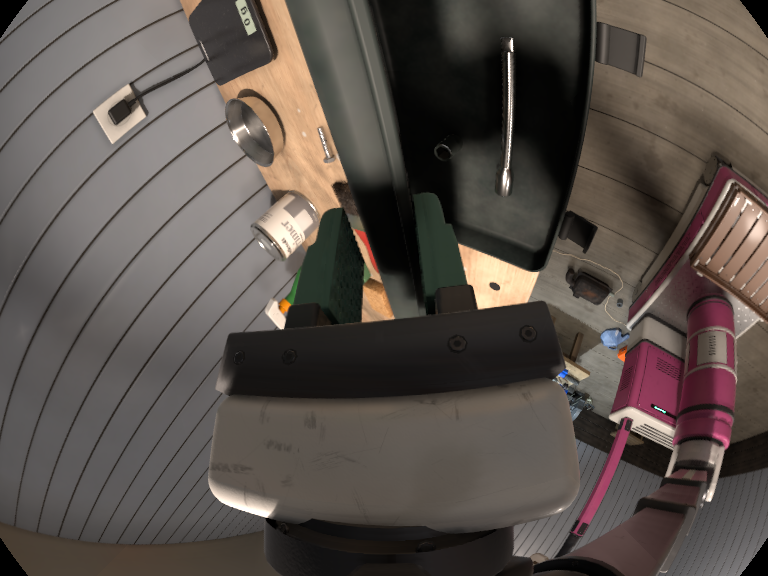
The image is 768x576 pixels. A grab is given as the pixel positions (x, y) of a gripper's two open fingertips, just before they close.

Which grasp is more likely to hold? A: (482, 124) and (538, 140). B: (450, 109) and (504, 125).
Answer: A

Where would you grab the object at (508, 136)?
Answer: [[492, 117], [528, 124]]

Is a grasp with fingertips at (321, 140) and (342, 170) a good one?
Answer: No

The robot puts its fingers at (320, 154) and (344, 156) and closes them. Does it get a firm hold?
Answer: Yes

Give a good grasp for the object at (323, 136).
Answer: [[317, 149], [342, 151]]

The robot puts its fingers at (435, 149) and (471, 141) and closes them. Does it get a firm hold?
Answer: Yes

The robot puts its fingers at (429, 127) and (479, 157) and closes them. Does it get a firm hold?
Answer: Yes

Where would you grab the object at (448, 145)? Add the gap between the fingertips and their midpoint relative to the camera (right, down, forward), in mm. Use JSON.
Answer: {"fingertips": [[439, 129], [466, 158]], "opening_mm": 40, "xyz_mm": [68, -142, 241]}

